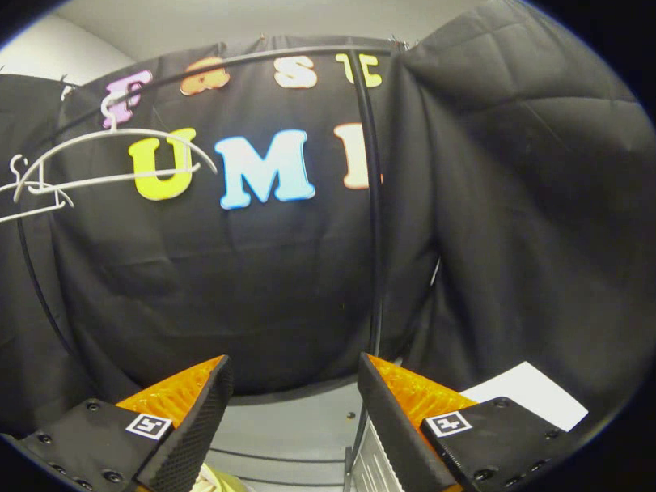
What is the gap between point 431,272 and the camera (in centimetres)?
107.5

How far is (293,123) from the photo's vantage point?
2.938ft

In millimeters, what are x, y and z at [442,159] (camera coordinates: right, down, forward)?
(450, -375, 876)

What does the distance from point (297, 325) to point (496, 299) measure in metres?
0.794

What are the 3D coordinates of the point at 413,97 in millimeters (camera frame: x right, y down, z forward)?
(399, -729, 914)

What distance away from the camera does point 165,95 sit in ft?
2.529

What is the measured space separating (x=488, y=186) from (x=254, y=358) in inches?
47.64

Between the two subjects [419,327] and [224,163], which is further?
[419,327]

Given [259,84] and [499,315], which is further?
[259,84]

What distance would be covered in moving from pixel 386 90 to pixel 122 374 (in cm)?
206.3

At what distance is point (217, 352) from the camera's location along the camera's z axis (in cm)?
98.0

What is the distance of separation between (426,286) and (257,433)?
1.109 metres

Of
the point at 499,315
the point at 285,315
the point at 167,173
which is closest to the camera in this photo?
the point at 499,315

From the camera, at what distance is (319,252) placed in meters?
0.999

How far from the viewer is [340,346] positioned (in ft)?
3.799

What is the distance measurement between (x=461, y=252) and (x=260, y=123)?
36.05 inches

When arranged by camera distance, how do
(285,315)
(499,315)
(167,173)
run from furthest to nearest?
(285,315) → (167,173) → (499,315)

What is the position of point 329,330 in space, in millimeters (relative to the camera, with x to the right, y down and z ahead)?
(15, 430, 1108)

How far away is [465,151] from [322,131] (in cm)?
54.6

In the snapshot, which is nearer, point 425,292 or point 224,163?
point 224,163

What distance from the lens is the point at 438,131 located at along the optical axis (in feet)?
2.842

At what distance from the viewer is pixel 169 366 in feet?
3.056

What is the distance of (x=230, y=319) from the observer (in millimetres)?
969
